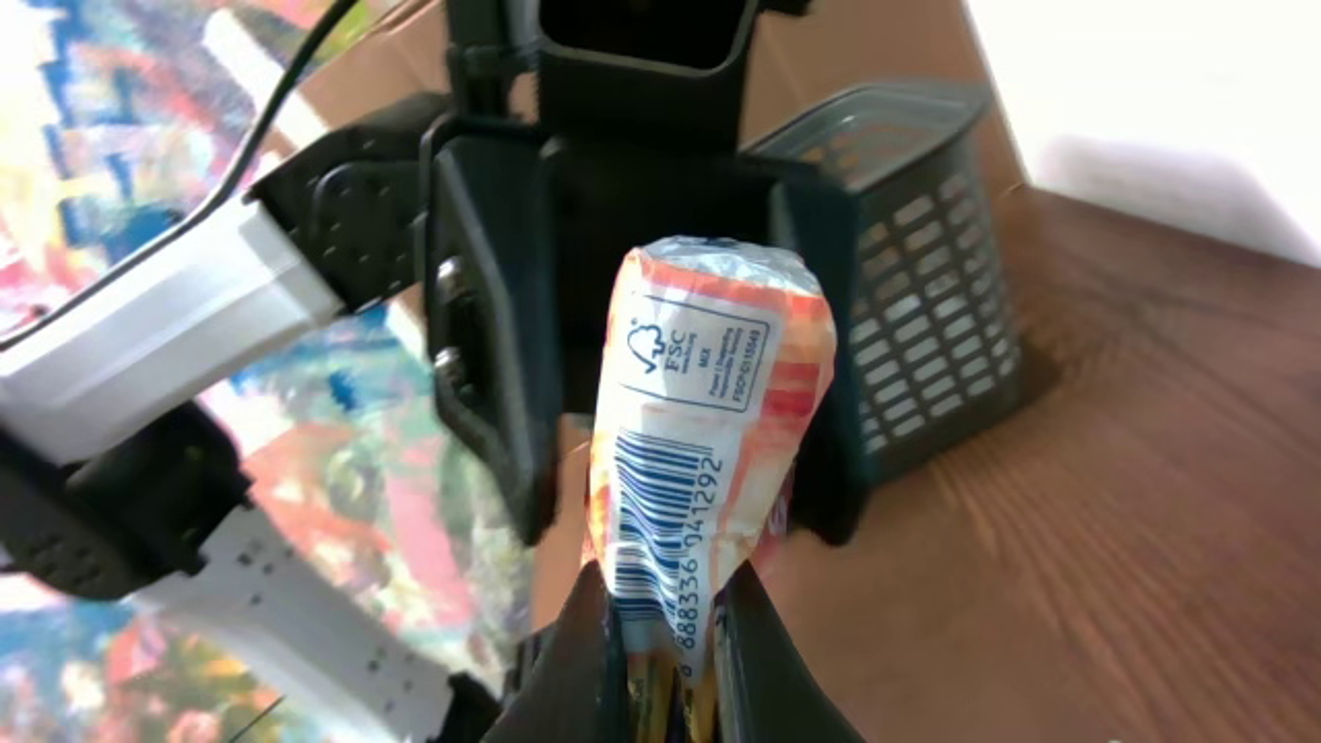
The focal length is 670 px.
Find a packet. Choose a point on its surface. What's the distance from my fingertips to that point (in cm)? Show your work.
Where the fingertips would meet: pixel (653, 614), depth ~ 9.5 cm
Packet: pixel (717, 368), depth ~ 7.2 cm
Ahead = object depth - fingertip depth = 7.2 - 9.5 = -2.3 cm
Right of the fingertips ~ 0.7 cm
Down from the fingertips ~ -3.5 cm
Straight-line distance = sqrt(ahead**2 + right**2 + down**2) = sqrt((-2.3)**2 + 0.7**2 + (-3.5)**2) = 4.2 cm
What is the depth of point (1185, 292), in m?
0.601
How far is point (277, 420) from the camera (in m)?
1.001
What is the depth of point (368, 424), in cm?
101.9
